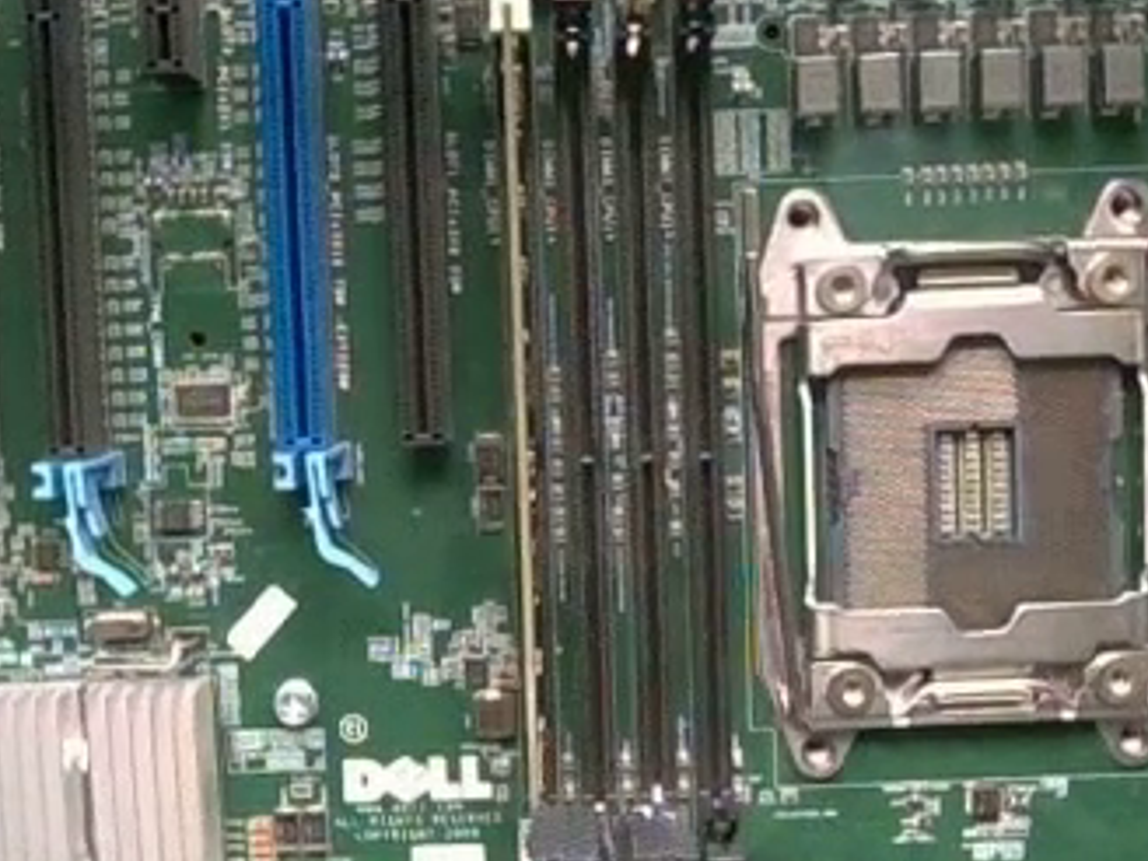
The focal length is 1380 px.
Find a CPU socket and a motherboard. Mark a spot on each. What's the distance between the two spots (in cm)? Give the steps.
CPU socket: at (974, 463), depth ≈ 23.8 cm
Motherboard: at (281, 183), depth ≈ 23.2 cm
Offset in the image plane ≈ 12.8 cm
Depth offset = 23.8 − 23.2 = 0.6 cm
Total distance = √(offset in the image plane² + depth offset²) = √(12.8² + 0.6²) = 12.8 cm
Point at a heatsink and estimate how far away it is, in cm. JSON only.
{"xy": [89, 796], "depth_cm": 24.0}
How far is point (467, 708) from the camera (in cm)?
24.5
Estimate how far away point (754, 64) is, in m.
0.24
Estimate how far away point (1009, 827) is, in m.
0.24
